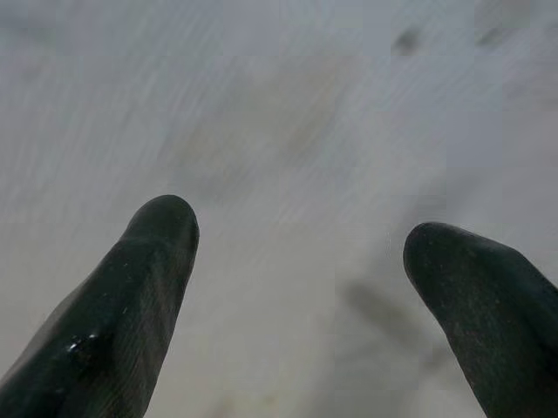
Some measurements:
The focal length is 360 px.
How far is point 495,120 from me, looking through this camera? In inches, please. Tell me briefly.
Maybe 6.5 inches.

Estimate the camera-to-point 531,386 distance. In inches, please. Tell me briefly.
The camera is 2.4 inches from point 531,386.

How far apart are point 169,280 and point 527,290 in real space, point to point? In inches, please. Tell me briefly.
Just about 2.8 inches.

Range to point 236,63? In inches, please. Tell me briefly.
The depth is 5.0 inches.

